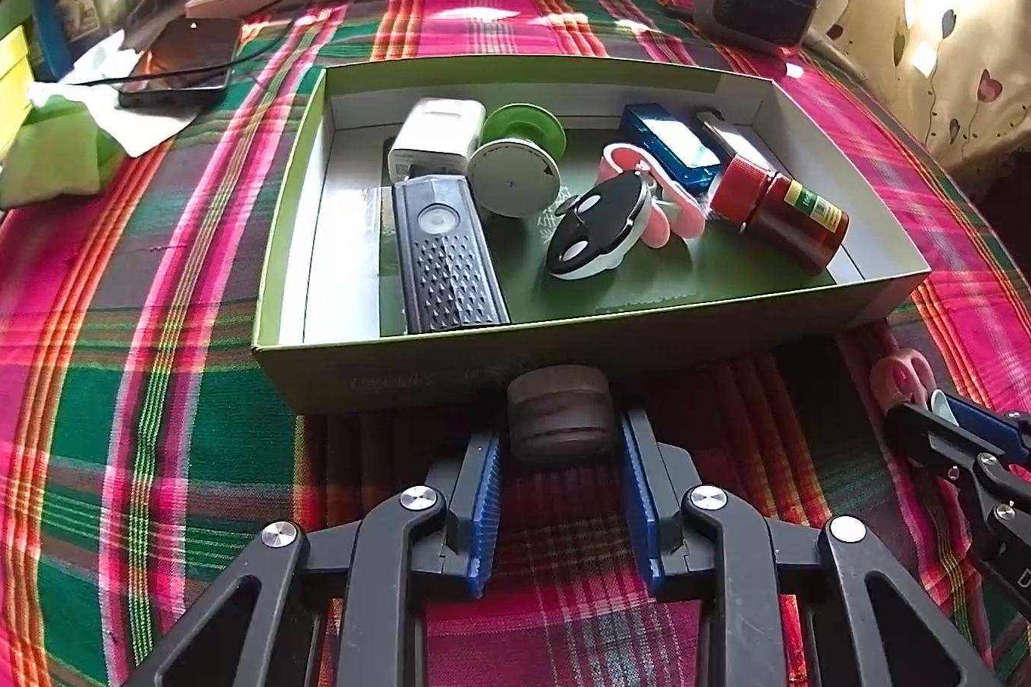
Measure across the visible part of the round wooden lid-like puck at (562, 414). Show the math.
Real size ≈ 2.7 cm
Edge pixels: (506, 420), (614, 409)
Apparent size = √((614 - 506)² + (420 - 409)²) = 109 px
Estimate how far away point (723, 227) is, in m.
0.196
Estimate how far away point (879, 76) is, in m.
0.495
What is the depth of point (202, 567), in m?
0.083
